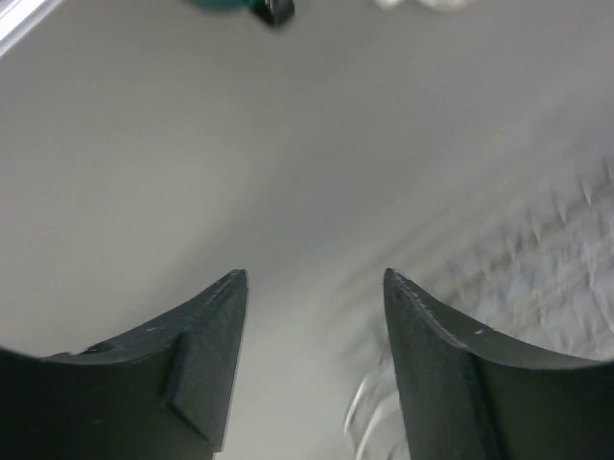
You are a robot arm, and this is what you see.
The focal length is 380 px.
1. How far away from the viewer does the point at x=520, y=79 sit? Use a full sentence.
The distance between the lens and the point at x=520, y=79 is 31.5 cm.
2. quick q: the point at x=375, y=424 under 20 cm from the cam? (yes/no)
no
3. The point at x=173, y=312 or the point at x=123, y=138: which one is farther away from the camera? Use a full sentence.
In this photo, of the point at x=173, y=312 and the point at x=123, y=138, the more distant one is the point at x=123, y=138.
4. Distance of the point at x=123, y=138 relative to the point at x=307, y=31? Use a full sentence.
Going straight from the point at x=307, y=31 to the point at x=123, y=138 covers 16.3 cm.
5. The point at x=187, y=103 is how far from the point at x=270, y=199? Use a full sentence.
The 3D distance between the point at x=270, y=199 and the point at x=187, y=103 comes to 9.7 cm.
